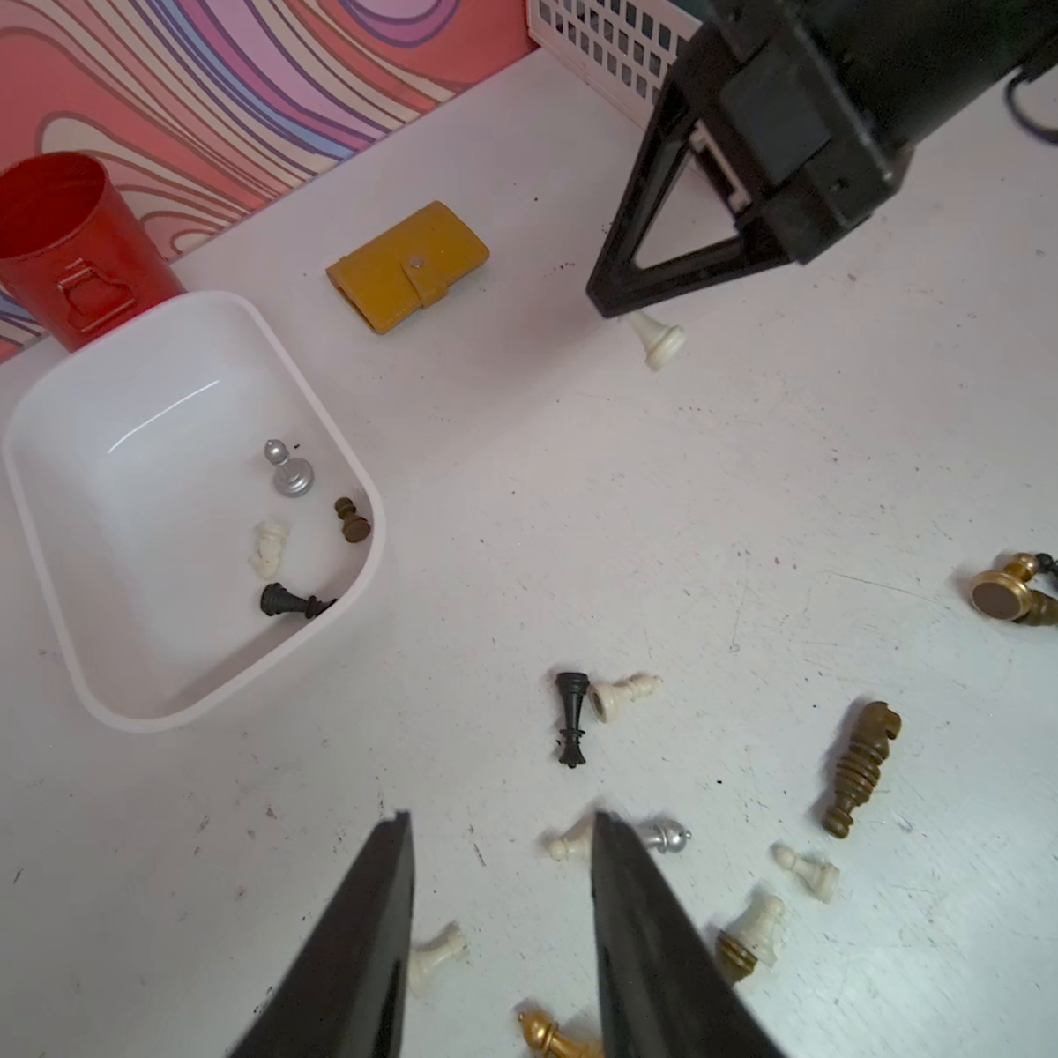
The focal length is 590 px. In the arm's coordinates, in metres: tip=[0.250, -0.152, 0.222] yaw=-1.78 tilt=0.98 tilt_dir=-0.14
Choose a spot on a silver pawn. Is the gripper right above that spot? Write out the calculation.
Silver pawn: at (288, 473)
Spot straight below the gripper: (540, 866)
Error right in the image ≈ -0.151 m
Error up in the image ≈ 0.204 m
Image right, in the arm's axes = (cos(yaw), sin(yaw)) = (cos(-1.78), sin(-1.78)) = (-0.208, -0.978)
Image up, in the arm's axes = (-sin(yaw), cos(yaw)) = (0.978, -0.208)
Move = error right * image right + error up * image up = -0.151 * (-0.208, -0.978) + 0.204 * (0.978, -0.208) = (0.231, 0.105) m
Goal = tip + move = (0.250, -0.152) + (0.231, 0.105) = (0.481, -0.047) m
Length of the move = sqrt(0.231^2 + 0.105^2) = 0.254 m
Lined up (within 0.02 m)? 0.254 >= 0.02, so no
